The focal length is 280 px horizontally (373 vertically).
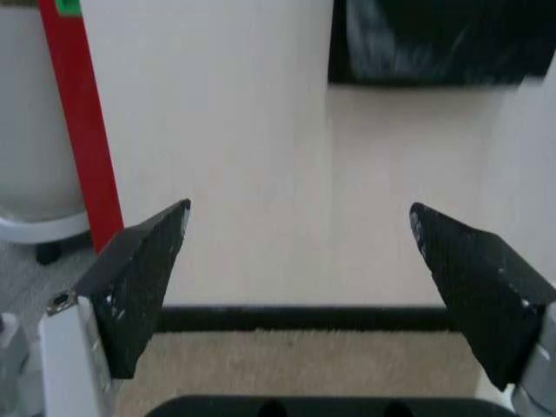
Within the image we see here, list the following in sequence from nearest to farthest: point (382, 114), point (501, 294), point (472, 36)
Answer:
point (501, 294) < point (472, 36) < point (382, 114)

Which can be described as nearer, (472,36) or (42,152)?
(472,36)

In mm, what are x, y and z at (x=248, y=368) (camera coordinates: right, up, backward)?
(-56, -242, -575)

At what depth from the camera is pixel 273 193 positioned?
535 millimetres

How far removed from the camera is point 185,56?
453 millimetres

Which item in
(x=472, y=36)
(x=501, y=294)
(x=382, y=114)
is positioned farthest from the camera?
(x=382, y=114)

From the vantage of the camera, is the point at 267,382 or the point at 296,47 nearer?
the point at 296,47

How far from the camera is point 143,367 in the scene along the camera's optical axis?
577 millimetres

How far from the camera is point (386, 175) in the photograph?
52.4 centimetres

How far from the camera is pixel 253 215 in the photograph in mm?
551

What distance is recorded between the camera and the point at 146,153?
507mm

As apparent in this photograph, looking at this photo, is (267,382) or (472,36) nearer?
(472,36)

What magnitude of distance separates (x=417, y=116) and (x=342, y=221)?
19.2cm

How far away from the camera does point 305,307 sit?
2.060 feet

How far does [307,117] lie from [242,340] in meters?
0.386

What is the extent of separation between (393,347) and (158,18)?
0.655m

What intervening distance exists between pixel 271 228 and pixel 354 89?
0.803 ft

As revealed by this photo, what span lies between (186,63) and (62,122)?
1.497 ft

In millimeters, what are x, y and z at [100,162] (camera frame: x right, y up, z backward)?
(-414, 88, -654)

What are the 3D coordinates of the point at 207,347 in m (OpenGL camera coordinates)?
(-0.151, -0.221, -0.610)

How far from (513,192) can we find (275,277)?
0.480m

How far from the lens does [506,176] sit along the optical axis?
52.1cm

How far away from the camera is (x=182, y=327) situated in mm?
632
